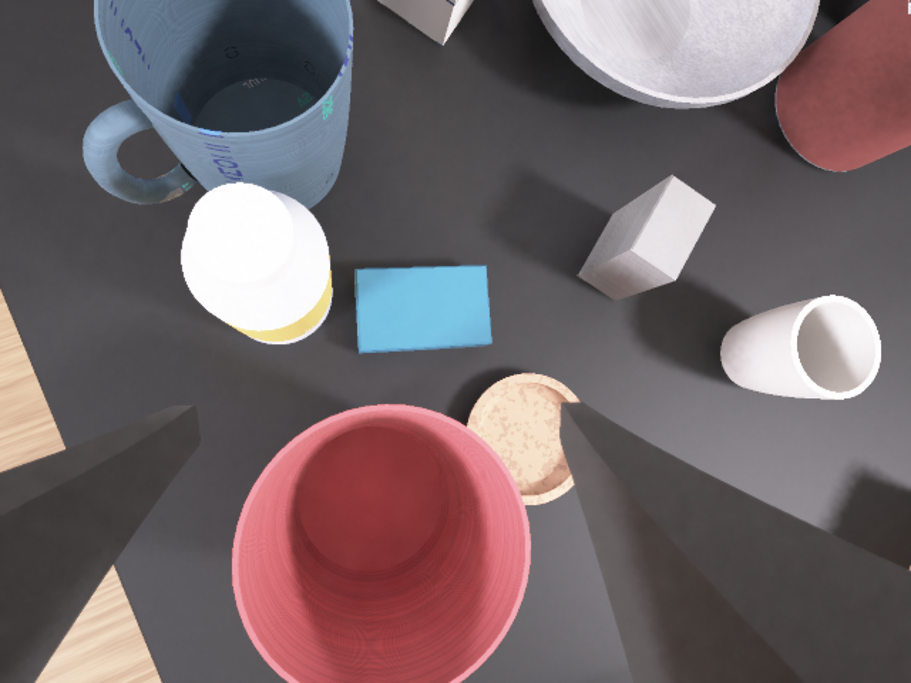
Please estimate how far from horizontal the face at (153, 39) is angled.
89 degrees

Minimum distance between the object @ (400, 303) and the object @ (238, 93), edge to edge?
1.5 inches

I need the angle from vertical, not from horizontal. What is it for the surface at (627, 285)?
0 degrees

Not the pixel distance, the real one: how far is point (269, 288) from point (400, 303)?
3.5 inches

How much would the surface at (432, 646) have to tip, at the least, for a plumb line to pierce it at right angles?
84 degrees

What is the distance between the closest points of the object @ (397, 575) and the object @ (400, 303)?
1.2 inches

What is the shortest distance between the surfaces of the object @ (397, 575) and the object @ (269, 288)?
1.5 inches

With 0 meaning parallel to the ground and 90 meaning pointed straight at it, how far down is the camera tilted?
78 degrees

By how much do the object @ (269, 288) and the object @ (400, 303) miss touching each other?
0.4 inches

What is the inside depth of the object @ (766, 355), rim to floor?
2.2 inches

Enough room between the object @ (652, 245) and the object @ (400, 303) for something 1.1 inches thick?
Yes

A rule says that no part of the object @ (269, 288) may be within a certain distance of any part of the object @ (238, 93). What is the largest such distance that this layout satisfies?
0.3 inches

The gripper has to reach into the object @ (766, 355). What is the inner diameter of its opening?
1.6 inches

